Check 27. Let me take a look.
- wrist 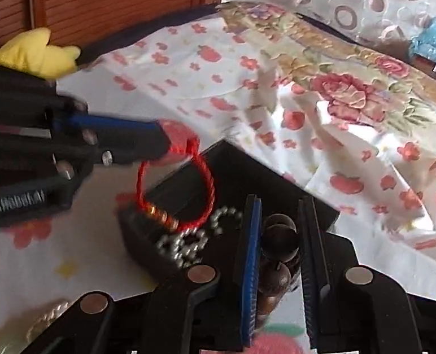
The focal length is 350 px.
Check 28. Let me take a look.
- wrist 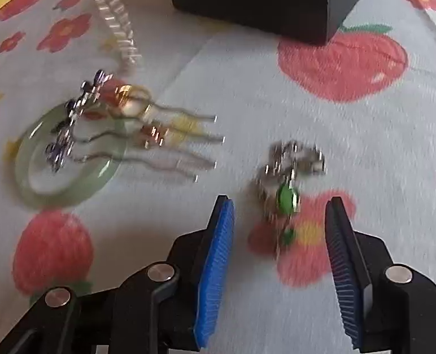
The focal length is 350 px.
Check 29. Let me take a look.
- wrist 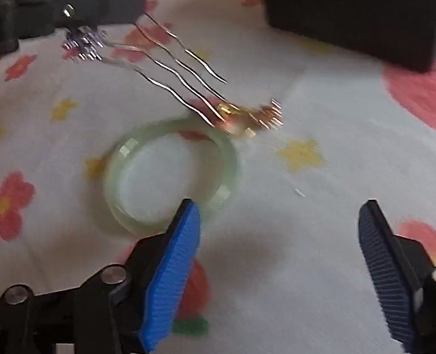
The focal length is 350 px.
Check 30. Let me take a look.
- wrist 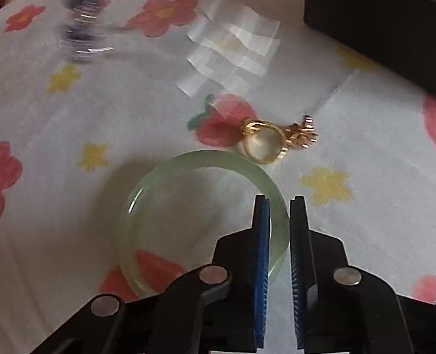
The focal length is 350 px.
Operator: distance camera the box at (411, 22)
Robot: 14.5 cm.
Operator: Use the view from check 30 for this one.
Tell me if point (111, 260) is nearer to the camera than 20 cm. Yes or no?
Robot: Yes.
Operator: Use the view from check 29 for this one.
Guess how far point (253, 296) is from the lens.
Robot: 13.2 cm.
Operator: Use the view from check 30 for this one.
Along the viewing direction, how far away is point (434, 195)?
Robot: 13.7 cm.
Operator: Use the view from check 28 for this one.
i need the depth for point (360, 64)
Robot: 17.6 cm.
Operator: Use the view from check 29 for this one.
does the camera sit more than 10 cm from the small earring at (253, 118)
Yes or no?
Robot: Yes.
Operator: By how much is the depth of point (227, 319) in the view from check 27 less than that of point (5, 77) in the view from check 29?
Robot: 22.5 cm.
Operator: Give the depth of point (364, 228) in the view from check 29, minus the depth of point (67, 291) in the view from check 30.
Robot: -3.1 cm.
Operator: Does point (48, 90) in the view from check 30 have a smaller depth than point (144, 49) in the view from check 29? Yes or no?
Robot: Yes.
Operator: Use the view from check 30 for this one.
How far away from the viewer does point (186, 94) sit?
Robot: 18.6 cm.
